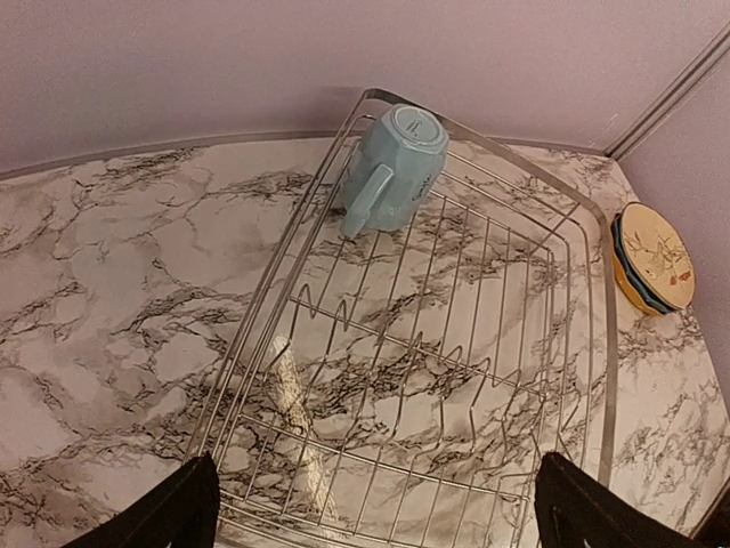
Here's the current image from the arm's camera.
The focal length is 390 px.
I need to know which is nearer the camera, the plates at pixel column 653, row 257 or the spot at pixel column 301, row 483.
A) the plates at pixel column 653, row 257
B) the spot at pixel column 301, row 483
B) the spot at pixel column 301, row 483
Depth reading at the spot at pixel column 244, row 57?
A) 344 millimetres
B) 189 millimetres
A) 344 millimetres
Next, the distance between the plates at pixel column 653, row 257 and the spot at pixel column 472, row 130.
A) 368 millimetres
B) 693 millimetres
A) 368 millimetres
